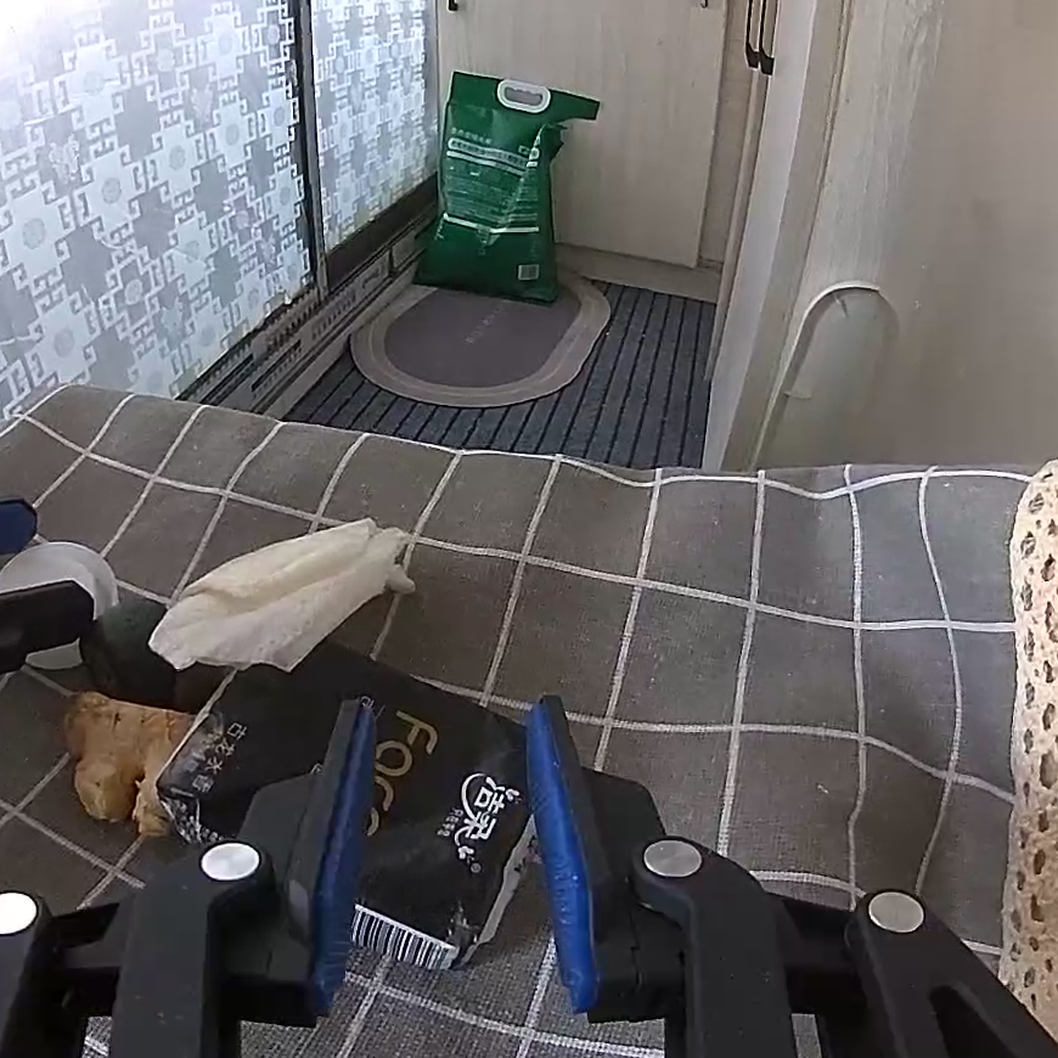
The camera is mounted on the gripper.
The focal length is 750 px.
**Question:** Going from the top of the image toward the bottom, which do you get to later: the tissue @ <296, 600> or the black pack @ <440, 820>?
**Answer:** the black pack

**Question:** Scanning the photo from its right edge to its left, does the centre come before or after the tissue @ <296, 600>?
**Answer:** before

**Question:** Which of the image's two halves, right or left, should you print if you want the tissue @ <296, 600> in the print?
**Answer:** left

